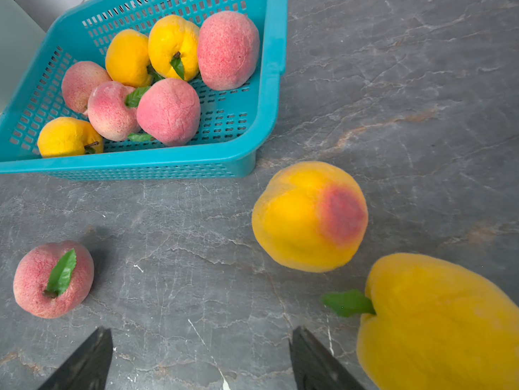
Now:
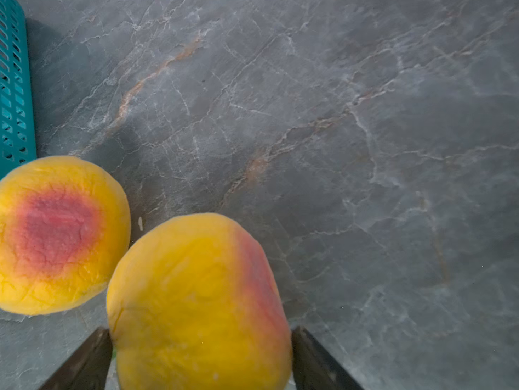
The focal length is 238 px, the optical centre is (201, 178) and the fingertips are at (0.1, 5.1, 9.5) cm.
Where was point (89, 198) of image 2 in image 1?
[361, 204]
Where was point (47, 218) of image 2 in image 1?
[341, 206]
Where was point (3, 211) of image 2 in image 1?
[314, 189]
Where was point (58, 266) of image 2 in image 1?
[342, 239]
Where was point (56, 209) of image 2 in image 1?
[346, 201]
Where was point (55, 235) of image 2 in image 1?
[344, 219]
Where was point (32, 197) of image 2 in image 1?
[334, 188]
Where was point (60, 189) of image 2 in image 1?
[349, 190]
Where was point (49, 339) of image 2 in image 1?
[237, 286]
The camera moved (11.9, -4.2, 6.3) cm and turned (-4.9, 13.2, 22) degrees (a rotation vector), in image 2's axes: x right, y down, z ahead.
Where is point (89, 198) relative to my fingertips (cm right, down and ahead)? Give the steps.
Match in image 1: (361, 204)
Lens distortion: small
With the camera's turn undone = (361, 204) rotated by (4.9, -13.2, -22) degrees = (287, 137)
Disparity in x = 287 − 89 = 198 px
Pixels from centre = 287 − 201 = 86 px
Depth = (focal length × move right − pixels from centre × move ahead) / disparity = (238 × 11.9 − 86 × 6.3) / 198 = (2832.2 − 541.8) / 198 = 2290.4 / 198 = 11.6 cm
Right of the camera = (x − centre x) × depth / focal length = (89 − 201) × 11.6 / 238 = -5.5 cm
Down from the camera = (y − centre y) × depth / focal length = (198 − 178) × 11.6 / 238 = 1.0 cm
Offset = (right, down, depth) − fingertips = (-5.5, 1.0, 11.6) − (0.1, 5.1, 9.5) = (-5.6, -4.1, 2.1) cm
Between the fingers? no
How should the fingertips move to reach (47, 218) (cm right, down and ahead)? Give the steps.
Match in image 1: (341, 206)
Lens distortion: small
With the camera's turn undone = (341, 206) rotated by (4.9, -13.2, -22) degrees = (273, 145)
Disparity in x = 273 − 47 = 226 px
Pixels from centre = 273 − 201 = 72 px
Depth = (focal length × move right − pixels from centre × move ahead) / disparity = (238 × 11.9 − 72 × 6.3) / 226 = (2832.2 − 453.6) / 226 = 2378.6 / 226 = 10.5 cm
Right of the camera ≈ -6.8 cm
Down from the camera ≈ 1.6 cm
Offset = (right, down, depth) − fingertips = (-6.8, 1.6, 10.5) − (0.1, 5.1, 9.5) = (-6.9, -3.5, 1.0) cm
Between the fingers? no
